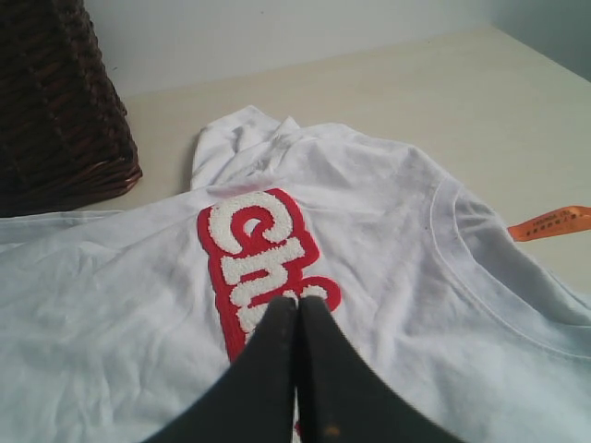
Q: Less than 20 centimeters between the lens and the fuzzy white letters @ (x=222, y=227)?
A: No.
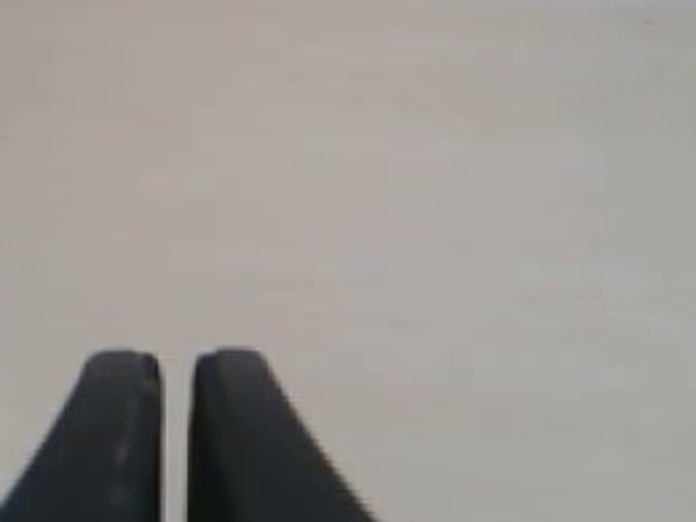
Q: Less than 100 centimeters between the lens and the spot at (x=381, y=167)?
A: Yes.
